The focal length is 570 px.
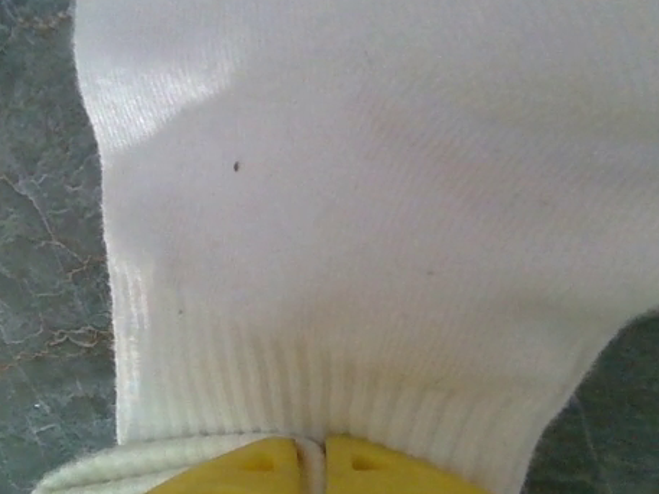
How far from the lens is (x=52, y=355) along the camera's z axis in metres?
0.124

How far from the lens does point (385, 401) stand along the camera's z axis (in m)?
0.084

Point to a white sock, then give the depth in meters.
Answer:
(401, 169), 0.074 meters

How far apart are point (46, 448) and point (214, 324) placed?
7.8cm

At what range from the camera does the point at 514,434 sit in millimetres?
80

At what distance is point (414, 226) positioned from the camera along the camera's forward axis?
0.076 m

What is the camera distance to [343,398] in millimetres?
86

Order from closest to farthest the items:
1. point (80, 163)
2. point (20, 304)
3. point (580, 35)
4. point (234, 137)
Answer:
point (580, 35) < point (234, 137) < point (80, 163) < point (20, 304)

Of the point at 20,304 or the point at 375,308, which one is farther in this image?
the point at 20,304

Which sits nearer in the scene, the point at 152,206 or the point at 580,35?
the point at 580,35

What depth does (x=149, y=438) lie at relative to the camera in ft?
0.347

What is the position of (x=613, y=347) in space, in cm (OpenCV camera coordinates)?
(3.7, 1.3, 7.4)

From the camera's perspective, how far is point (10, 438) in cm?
14.3

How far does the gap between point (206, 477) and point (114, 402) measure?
55 millimetres

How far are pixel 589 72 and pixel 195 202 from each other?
0.188 feet

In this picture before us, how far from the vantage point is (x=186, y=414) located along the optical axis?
9.9cm

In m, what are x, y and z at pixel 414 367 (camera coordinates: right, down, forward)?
(0.012, 0.017, 0.081)

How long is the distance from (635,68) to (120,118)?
0.074 m
